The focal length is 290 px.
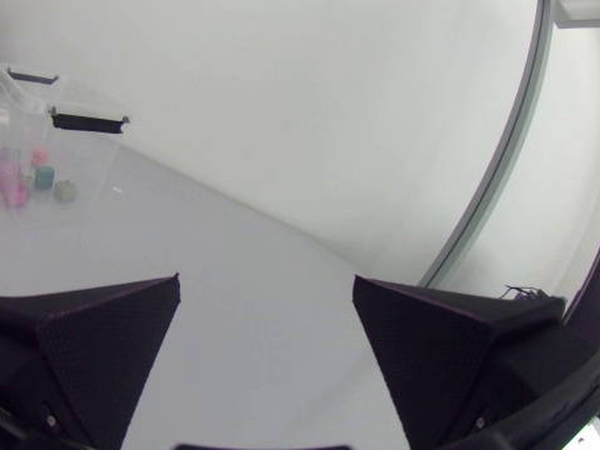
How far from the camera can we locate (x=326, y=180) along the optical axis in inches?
31.76

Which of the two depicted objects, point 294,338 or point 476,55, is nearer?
point 294,338

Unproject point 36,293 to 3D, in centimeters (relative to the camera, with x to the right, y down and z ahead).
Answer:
(-26.8, 7.7, 19.3)

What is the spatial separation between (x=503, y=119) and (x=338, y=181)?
68.5cm

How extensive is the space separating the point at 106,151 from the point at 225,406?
346mm

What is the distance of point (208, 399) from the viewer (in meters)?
0.229

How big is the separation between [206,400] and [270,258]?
0.373 m

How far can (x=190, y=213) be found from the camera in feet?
1.859

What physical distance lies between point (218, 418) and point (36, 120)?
35.3 centimetres

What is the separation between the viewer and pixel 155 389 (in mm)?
205

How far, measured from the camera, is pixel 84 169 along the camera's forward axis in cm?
29.7

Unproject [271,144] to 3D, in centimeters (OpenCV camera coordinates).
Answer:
(-7.5, -22.0, 75.2)

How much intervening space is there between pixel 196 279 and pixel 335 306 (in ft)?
0.903

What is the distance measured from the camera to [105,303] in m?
0.053

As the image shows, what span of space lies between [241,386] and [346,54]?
78.7cm

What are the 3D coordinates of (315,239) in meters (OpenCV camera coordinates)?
(0.048, 0.044, 0.872)

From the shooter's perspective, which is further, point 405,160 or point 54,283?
point 405,160

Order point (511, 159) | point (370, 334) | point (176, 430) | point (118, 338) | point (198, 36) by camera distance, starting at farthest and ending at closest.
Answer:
point (198, 36) → point (511, 159) → point (176, 430) → point (370, 334) → point (118, 338)

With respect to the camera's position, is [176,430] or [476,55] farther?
[476,55]

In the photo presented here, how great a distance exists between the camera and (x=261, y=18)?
613 millimetres

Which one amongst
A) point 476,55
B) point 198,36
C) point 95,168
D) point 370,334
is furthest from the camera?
point 476,55

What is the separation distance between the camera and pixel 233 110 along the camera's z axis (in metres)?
0.704

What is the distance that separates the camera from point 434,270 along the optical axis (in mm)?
703
